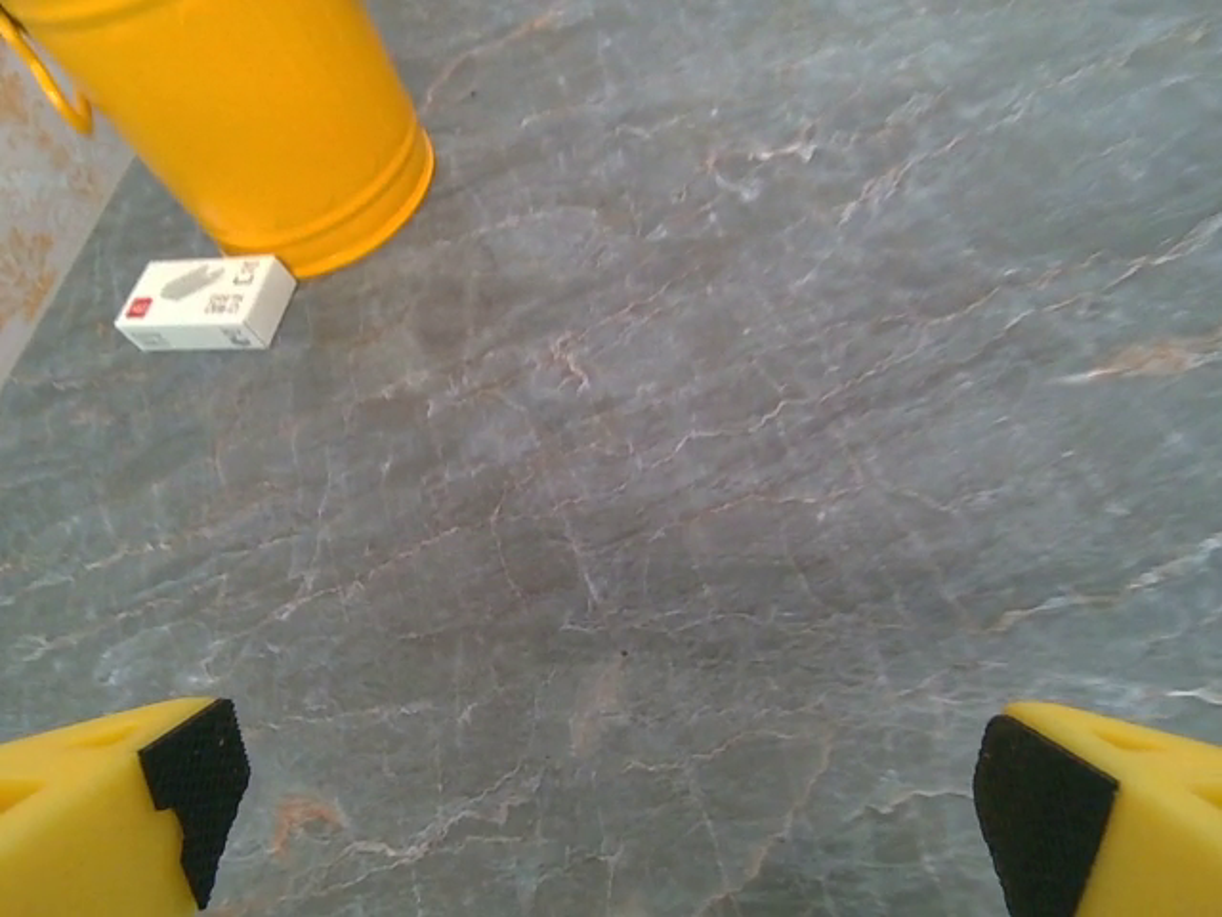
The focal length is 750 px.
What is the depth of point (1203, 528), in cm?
16.6
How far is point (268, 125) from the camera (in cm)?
22.6
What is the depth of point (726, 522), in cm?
19.2
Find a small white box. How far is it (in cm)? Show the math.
Pixel: (203, 304)
Opposite edges: (125, 303), (289, 303)
Apparent span = 289 - 125 = 164 px
Actual span: about 5.8 cm
Distance = focal length * actual span / apparent span = 750 * 5.8 / 164 = 26.5 cm
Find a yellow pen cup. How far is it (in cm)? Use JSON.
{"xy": [249, 115], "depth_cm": 22.2}
